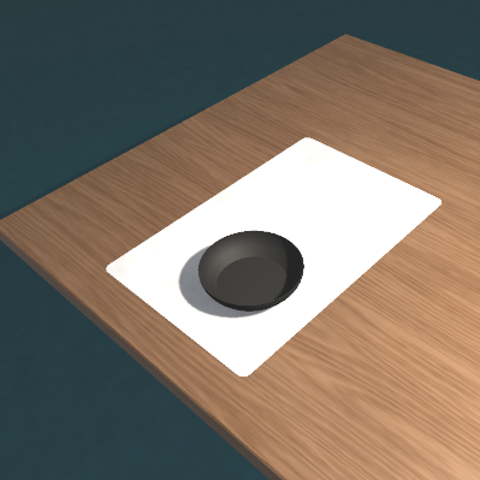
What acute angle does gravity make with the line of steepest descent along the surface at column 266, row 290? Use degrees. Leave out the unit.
90

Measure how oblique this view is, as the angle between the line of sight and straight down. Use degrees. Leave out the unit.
48

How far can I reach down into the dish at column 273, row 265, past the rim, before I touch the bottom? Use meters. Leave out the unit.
0.03

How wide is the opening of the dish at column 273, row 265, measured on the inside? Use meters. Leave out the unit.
0.13

